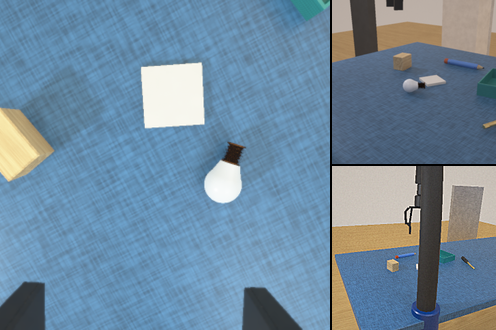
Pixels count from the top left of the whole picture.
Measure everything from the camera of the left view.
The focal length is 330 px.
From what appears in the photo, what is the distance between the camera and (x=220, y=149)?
0.983 ft

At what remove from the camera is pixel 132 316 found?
31.7 centimetres

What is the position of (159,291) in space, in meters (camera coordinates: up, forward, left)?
(-0.121, 0.315, 0.005)

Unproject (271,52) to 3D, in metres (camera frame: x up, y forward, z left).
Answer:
(0.098, 0.291, -0.092)

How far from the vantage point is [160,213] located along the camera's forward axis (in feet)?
1.00

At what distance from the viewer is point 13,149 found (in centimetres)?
25.1

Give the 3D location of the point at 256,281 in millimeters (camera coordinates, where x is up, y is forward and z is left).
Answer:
(-109, 317, -86)

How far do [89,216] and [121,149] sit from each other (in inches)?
2.76

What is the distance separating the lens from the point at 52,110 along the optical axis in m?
0.29

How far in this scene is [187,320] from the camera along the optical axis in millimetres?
319

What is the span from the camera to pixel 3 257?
30.5 centimetres

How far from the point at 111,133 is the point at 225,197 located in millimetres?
114

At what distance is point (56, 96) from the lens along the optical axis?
0.29 meters

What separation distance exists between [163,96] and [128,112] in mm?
34

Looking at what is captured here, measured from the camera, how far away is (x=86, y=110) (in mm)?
291
